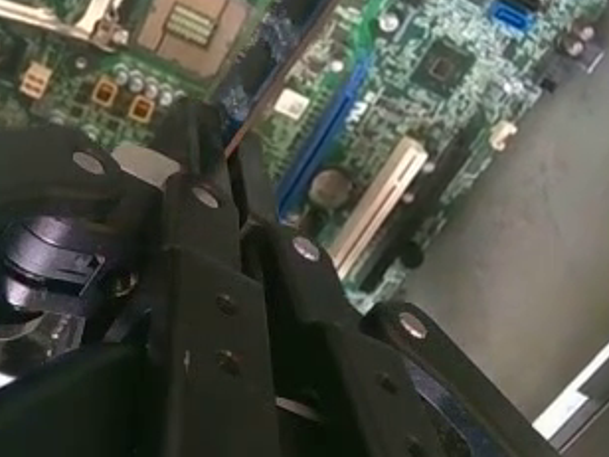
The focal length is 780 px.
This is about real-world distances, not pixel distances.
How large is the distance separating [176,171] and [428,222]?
0.280 m

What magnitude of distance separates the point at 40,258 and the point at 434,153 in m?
0.294

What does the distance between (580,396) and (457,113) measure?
0.153 metres

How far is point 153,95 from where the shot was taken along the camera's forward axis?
1.121ft

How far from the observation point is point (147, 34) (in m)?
0.330

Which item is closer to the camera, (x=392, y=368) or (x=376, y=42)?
(x=392, y=368)

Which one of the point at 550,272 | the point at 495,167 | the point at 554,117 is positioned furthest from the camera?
the point at 495,167

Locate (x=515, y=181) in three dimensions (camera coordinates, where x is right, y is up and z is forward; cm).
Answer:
(9.3, 2.2, 37.0)

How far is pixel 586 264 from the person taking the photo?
1.025ft

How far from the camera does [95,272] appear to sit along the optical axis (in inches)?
4.28

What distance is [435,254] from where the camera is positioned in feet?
1.331

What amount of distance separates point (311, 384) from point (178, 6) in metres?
0.264

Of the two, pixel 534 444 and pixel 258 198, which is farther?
pixel 258 198

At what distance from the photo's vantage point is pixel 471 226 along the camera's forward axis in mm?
387

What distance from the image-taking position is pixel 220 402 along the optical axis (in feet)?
0.252

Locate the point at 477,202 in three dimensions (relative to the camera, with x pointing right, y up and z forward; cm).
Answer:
(8.1, 1.3, 38.8)

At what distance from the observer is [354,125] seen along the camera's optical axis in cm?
36.8

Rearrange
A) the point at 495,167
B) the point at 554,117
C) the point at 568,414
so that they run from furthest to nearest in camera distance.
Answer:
the point at 495,167, the point at 554,117, the point at 568,414

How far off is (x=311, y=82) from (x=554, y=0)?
4.25 inches

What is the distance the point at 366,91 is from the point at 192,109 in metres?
0.217

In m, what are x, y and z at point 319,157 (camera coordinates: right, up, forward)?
(0.006, 0.033, 0.363)

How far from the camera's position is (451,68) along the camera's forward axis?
0.357m
